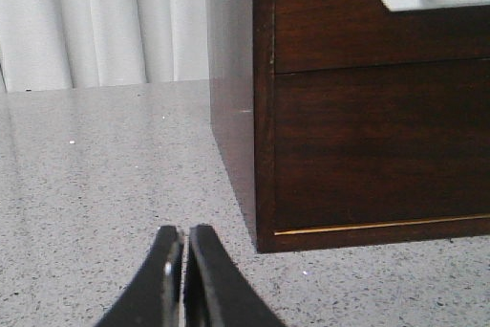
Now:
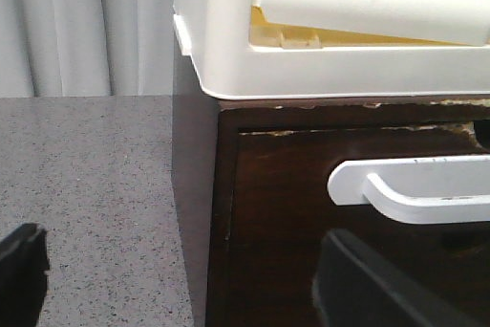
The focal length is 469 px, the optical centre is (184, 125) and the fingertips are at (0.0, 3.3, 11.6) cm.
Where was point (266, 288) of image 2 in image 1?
[319, 131]
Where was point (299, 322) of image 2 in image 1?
[361, 181]
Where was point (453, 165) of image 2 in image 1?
out of view
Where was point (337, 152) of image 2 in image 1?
out of view
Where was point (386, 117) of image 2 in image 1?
out of view
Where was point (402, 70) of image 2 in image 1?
out of view
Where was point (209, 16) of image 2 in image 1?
out of view
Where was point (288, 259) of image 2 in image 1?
[341, 91]
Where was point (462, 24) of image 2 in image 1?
out of view
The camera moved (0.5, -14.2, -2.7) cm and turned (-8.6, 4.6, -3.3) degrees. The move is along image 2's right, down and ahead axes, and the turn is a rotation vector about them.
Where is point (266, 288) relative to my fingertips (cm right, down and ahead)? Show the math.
Match in image 1: (319, 131)
Lens distortion: small
Without the rotation = (319, 131) rotated by (8.6, -4.6, 3.3) degrees = (281, 67)
Parallax in y = 67 − 288 = -221 px
Pixels from centre = 67 − 125 = -58 px
Depth = (focal length × move down − pixels from centre × move ahead) / parallax = (469 × (-14.2) − (-58) × (-2.7)) / (-221) = (-6659.8 − 156.6) / (-221) = -6816.4 / (-221) = 30.8 cm
Right of the camera ≈ 5.3 cm
Down from the camera ≈ 10.6 cm
From the fingertips = (right, down, depth) − fingertips = (5.3, 10.6, 30.8) − (0.0, 3.3, 11.6) = (5.3, 7.3, 19.2) cm
Would the fingertips close on that exact spot? no
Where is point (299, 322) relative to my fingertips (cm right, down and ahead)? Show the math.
Match in image 1: (361, 181)
Lens distortion: small
Without the rotation = (361, 181) rotated by (8.6, -4.6, 3.3) degrees = (317, 118)
Parallax in y = 118 − 322 = -204 px
Pixels from centre = 118 − 125 = -7 px
Depth = (focal length × move down − pixels from centre × move ahead) / parallax = (469 × (-14.2) − (-7) × (-2.7)) / (-204) = (-6659.8 − 18.9) / (-204) = -6678.7 / (-204) = 32.7 cm
Right of the camera ≈ 7.9 cm
Down from the camera ≈ 13.6 cm
From the fingertips = (right, down, depth) − fingertips = (7.9, 13.6, 32.7) − (0.0, 3.3, 11.6) = (7.9, 10.3, 21.1) cm
Would the fingertips close on that exact spot? no
